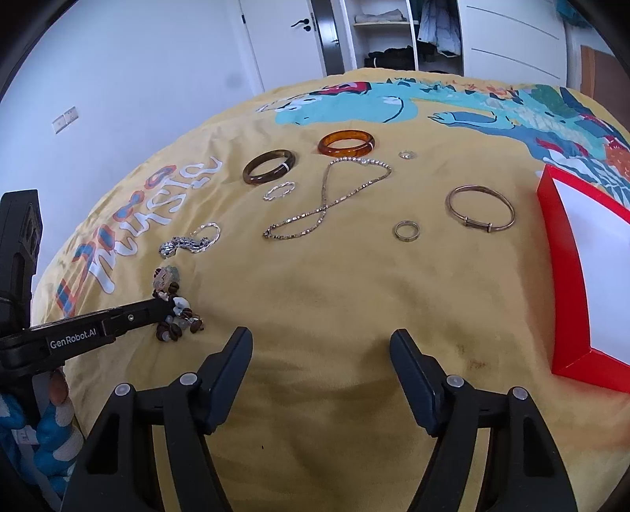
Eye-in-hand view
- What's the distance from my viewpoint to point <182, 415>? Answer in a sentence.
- The distance between the lens and point <182, 415> is 5.2 cm.
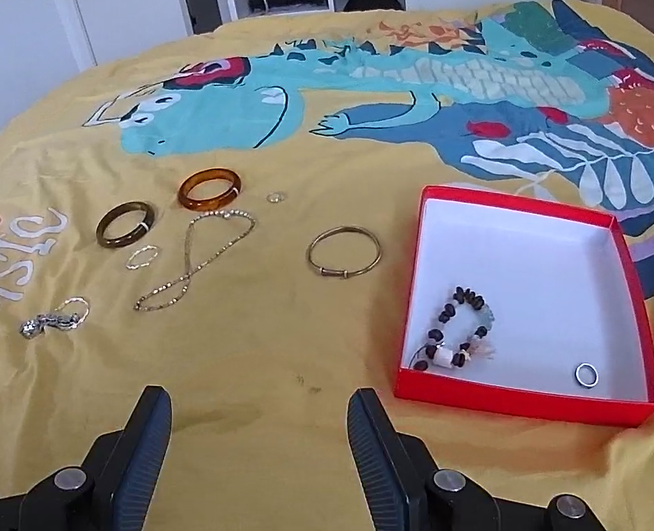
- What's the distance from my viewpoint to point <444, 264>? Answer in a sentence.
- The distance between the lens and point <444, 264> is 38.1 cm.
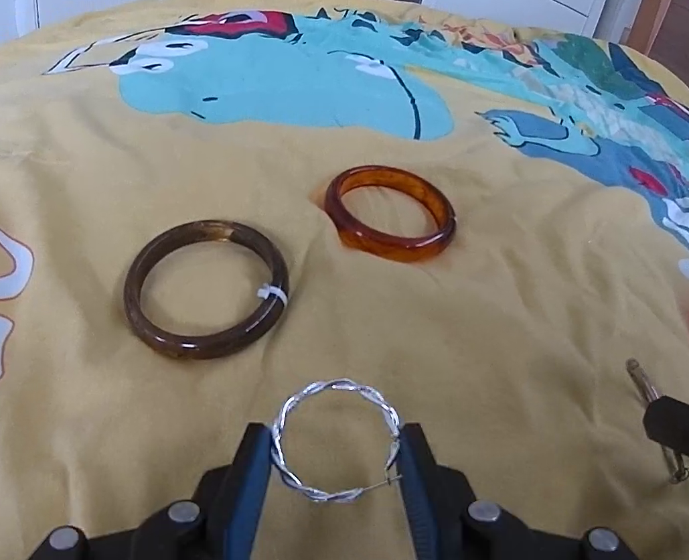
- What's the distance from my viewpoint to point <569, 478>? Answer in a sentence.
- The distance between the lens and point <569, 478> is 13.8 cm.
